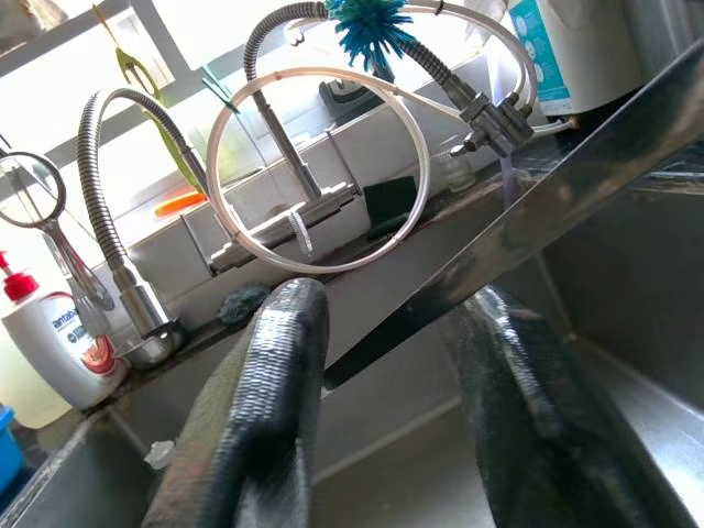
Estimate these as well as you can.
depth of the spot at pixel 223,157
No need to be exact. around 20 in
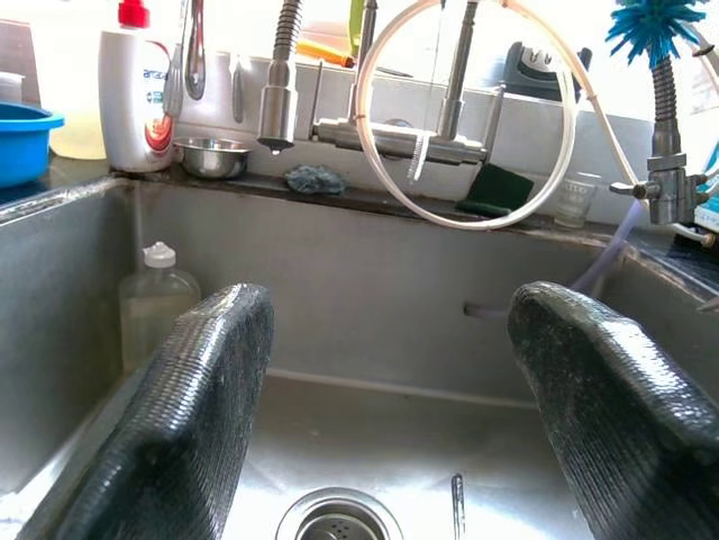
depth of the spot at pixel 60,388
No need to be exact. around 15 in
